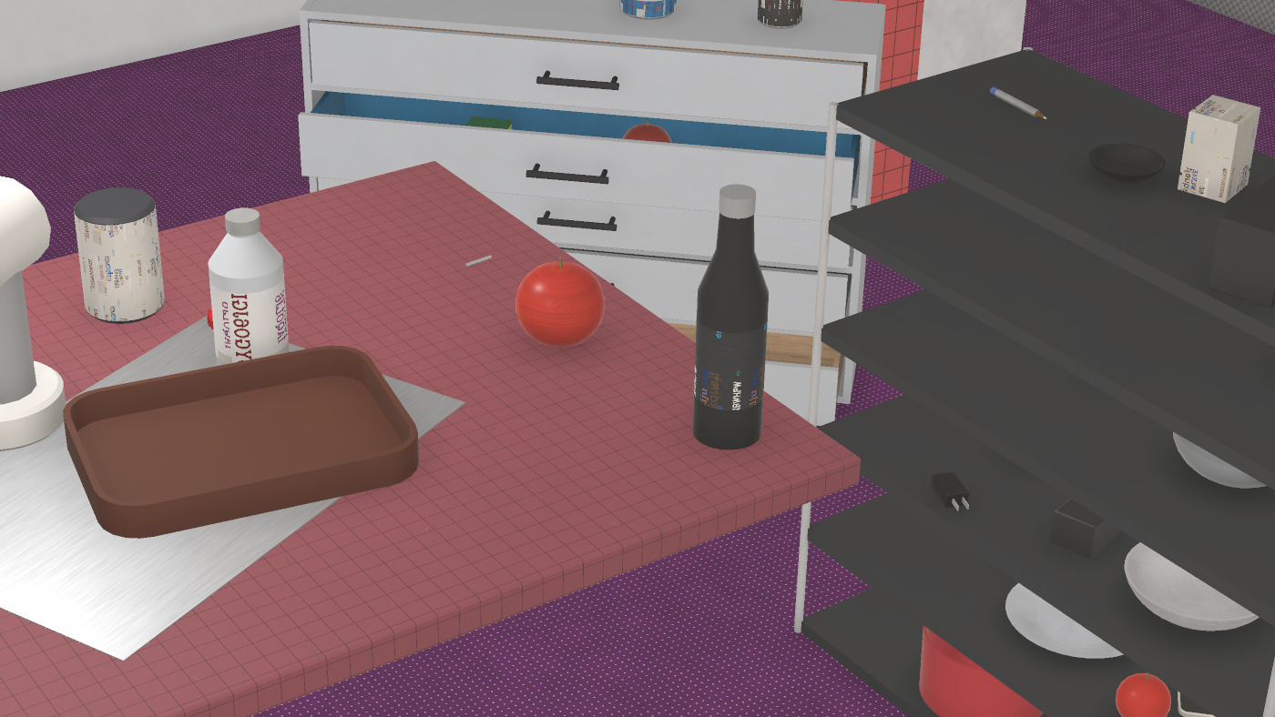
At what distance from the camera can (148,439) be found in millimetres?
1914

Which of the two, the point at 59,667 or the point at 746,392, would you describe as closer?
the point at 59,667

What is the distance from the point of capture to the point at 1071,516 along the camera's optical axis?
260.3 cm

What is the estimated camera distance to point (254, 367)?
1980 mm

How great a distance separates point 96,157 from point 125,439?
247.6cm

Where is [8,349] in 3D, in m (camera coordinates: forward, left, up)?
(1.879, 0.528, 0.007)

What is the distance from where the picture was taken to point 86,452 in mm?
1895

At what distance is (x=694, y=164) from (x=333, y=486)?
1.515 m

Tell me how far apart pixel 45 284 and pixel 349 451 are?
0.445m

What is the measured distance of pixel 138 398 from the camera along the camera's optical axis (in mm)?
1947

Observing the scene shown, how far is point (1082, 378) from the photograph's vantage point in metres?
2.410

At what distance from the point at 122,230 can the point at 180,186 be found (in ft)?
7.098

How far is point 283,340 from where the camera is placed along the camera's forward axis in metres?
2.013

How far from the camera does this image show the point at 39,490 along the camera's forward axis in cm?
184.8

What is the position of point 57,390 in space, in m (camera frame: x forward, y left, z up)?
(1.923, 0.498, -0.028)

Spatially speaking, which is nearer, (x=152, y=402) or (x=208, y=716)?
(x=208, y=716)

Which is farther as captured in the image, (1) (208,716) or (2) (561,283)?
(2) (561,283)

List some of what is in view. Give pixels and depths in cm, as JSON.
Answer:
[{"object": "can", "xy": [119, 255], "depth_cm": 206.0}, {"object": "tray", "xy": [238, 440], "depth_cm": 191.6}]
